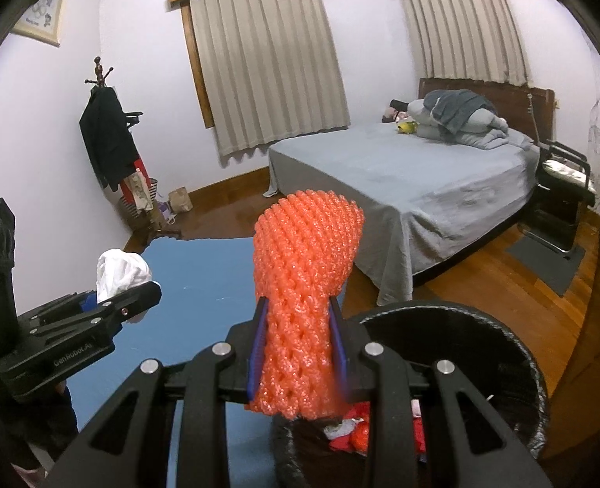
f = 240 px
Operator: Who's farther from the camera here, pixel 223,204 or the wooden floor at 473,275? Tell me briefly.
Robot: My answer is pixel 223,204.
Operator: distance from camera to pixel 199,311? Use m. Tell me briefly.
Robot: 0.41 m, roughly.
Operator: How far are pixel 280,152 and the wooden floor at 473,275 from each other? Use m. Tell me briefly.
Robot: Estimated: 1.59 m.
